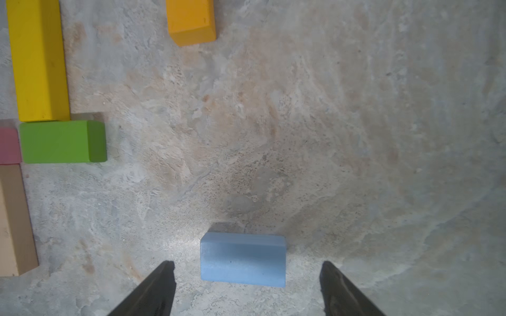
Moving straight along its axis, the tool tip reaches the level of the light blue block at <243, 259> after 2 cm.
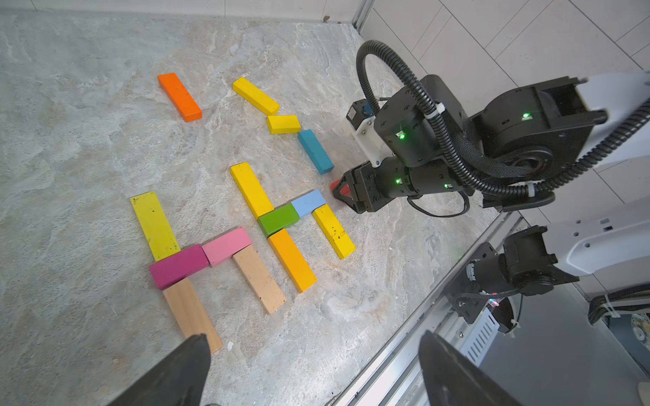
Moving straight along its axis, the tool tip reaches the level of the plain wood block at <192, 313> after 12 cm.
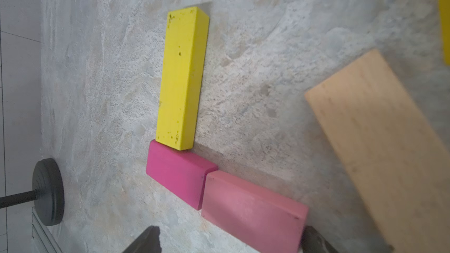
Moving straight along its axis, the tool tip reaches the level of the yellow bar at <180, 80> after 6 cm.
